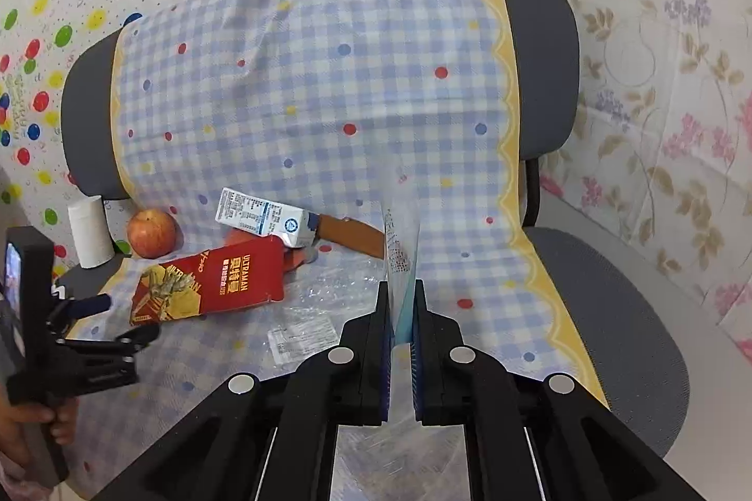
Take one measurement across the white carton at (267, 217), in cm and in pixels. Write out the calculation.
Real span ≈ 3.7 cm
Opposite edges: (262, 235), (272, 201)
Span in pixels = √((272 - 262)² + (235 - 201)²) = 35 px
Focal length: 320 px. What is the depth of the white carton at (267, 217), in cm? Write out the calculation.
Distance = focal length · real span / span in pixels = 320 · 3.7 / 35 = 33.8 cm
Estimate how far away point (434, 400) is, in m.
0.07
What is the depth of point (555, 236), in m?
0.38
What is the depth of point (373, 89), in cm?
35.8
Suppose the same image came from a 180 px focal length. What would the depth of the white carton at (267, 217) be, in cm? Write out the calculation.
Distance = focal length · real span / span in pixels = 180 · 3.7 / 35 = 19.0 cm
